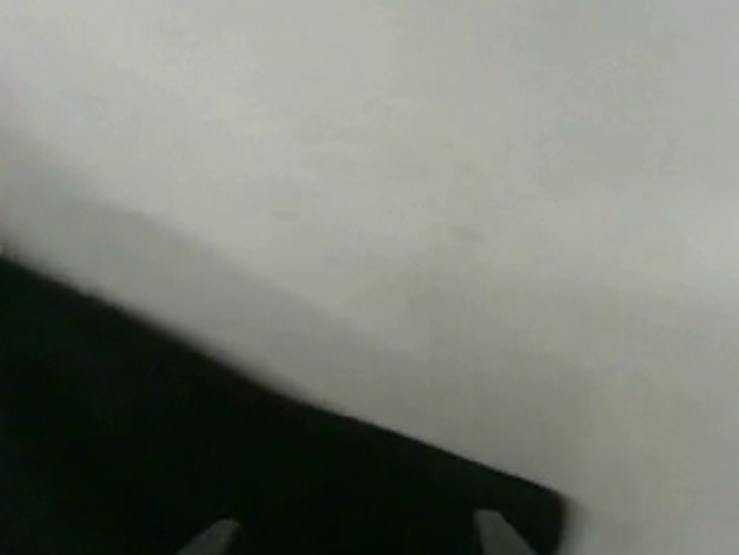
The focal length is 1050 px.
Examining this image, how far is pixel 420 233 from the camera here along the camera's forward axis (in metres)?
0.208

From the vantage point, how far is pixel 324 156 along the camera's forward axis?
21.8cm

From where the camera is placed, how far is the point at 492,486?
0.197m

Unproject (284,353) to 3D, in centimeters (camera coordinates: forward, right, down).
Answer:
(22.2, -1.8, 1.6)

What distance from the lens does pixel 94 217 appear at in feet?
0.806

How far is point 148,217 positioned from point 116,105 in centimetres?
2.7

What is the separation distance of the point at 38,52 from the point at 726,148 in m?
0.159

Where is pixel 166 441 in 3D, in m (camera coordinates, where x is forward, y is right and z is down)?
(0.222, -0.043, 0.035)

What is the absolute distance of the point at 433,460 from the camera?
0.667 ft

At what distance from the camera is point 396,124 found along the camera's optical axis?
211 millimetres

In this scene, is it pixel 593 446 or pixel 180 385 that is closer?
pixel 593 446

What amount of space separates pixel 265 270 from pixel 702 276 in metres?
0.090

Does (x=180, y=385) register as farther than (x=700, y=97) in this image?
Yes

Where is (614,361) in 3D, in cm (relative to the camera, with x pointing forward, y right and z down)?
(18.9, 4.5, 1.5)

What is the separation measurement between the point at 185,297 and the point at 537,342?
0.081 metres

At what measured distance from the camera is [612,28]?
0.192m

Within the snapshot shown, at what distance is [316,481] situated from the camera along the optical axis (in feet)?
0.691

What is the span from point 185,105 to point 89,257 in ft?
0.140

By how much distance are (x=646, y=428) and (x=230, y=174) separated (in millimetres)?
102

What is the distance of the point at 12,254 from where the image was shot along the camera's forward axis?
0.257 meters
